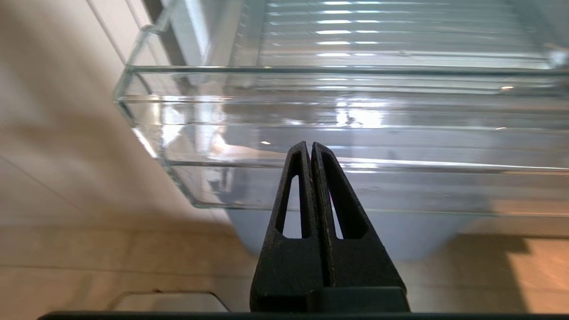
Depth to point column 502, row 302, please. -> 36 inches
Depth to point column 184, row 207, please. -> 35 inches
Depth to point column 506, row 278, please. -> 38 inches
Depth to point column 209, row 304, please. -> 31 inches
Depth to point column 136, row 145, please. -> 24 inches
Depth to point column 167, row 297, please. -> 32 inches
